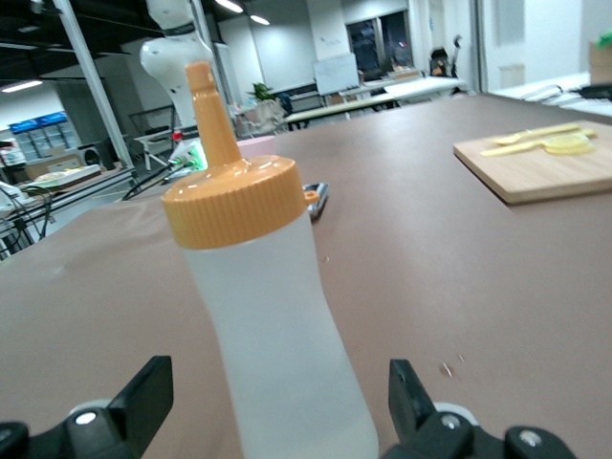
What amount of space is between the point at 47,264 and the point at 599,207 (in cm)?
79.8

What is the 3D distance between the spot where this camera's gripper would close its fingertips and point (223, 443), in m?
0.094

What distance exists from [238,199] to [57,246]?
2.546 feet

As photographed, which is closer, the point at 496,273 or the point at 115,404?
the point at 115,404

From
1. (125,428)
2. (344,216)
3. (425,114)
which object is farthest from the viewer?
(425,114)

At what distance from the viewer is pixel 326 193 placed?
2.026 feet

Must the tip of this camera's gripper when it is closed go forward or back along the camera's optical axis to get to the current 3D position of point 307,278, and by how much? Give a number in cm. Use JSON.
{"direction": "back", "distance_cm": 2.4}

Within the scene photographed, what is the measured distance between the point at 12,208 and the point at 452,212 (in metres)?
1.700

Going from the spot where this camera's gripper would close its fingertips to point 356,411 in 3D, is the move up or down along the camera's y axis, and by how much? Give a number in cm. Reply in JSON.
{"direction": "down", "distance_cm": 2.4}

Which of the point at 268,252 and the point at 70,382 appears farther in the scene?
the point at 70,382

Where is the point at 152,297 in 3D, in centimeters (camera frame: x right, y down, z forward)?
(-17.8, 7.6, 42.1)

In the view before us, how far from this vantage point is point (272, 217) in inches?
4.84

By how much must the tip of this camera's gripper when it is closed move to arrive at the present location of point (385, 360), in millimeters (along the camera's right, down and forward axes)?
(63, 28, 87)

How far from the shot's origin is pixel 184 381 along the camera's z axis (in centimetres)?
27.7

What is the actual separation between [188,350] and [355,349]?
14.2 cm

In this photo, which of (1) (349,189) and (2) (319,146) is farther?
(2) (319,146)

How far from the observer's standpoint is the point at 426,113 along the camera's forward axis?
4.419 feet

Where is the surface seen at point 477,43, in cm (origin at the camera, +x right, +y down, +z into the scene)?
(74.8, -82.8, 161.9)

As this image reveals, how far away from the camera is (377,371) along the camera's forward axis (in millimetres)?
244

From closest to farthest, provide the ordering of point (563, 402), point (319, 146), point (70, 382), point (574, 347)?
point (563, 402) < point (574, 347) < point (70, 382) < point (319, 146)

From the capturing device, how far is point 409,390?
12.2 centimetres

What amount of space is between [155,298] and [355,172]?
47.3 cm

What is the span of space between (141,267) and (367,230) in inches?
12.63

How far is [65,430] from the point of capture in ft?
0.330

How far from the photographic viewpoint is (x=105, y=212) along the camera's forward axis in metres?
0.928

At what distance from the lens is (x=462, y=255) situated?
358mm

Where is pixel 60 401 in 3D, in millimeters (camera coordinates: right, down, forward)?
(-194, 133, 286)
